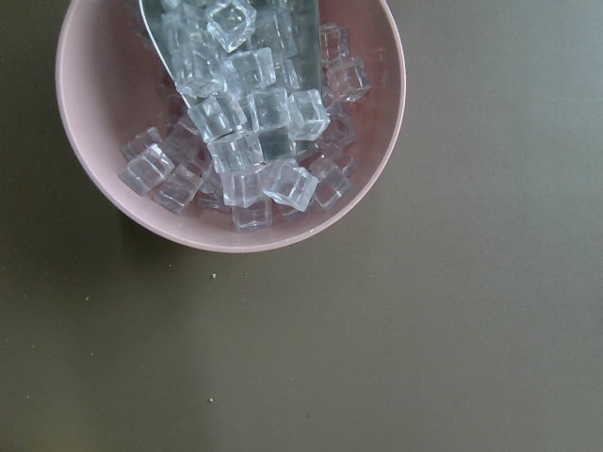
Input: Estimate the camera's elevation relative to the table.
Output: 35.1 centimeters
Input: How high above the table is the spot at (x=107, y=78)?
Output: 5.7 centimeters
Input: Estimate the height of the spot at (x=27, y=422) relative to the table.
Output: 0.0 centimeters
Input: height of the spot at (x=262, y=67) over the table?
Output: 9.7 centimeters
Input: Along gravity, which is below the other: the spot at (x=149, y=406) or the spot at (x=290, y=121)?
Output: the spot at (x=149, y=406)
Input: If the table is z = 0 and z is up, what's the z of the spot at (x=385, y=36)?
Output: 8.6 centimeters
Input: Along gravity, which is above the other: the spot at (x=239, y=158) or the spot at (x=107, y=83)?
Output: the spot at (x=239, y=158)
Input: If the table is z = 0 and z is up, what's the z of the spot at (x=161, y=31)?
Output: 9.1 centimeters
